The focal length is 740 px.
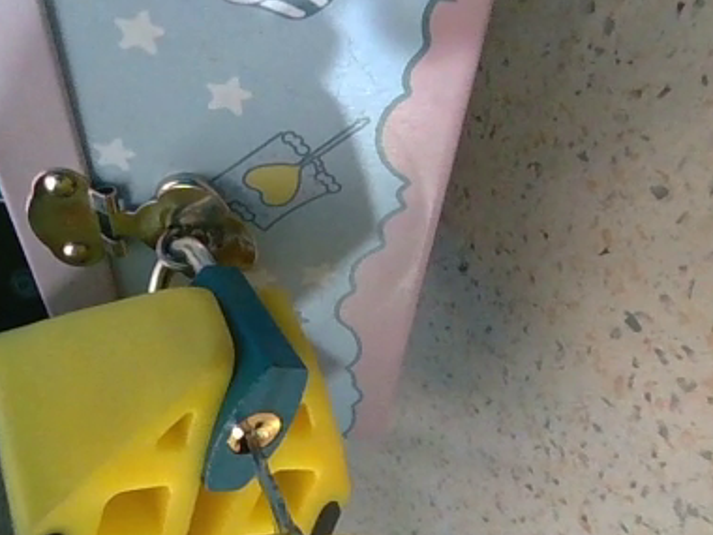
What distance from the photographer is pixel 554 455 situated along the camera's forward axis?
180 millimetres

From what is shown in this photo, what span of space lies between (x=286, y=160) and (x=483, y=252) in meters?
0.100

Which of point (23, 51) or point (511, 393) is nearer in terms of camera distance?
point (23, 51)

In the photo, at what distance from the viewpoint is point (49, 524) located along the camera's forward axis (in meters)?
0.090

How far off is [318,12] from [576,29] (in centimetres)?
7.9

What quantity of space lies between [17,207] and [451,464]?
16.4 cm

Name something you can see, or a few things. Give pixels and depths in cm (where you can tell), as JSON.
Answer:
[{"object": "padlock", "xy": [256, 372], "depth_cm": 9.7}, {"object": "pale-blue cartoon tin", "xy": [246, 72], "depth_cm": 10.6}, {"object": "thin key", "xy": [284, 513]}]

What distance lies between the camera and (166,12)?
9.8cm

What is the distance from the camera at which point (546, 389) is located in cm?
18.1

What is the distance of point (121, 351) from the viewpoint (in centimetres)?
10.1

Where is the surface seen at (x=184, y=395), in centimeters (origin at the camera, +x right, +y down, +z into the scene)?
(-2.3, 1.7, 9.6)

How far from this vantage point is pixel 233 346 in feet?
0.333

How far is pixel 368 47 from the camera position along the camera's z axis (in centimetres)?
10.4

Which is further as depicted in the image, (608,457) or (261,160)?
(608,457)

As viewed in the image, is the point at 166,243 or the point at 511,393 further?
the point at 511,393

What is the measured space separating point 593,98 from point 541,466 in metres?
0.090

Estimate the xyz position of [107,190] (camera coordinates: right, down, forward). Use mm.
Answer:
(-40, -12, 117)

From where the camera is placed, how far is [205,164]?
0.380 feet
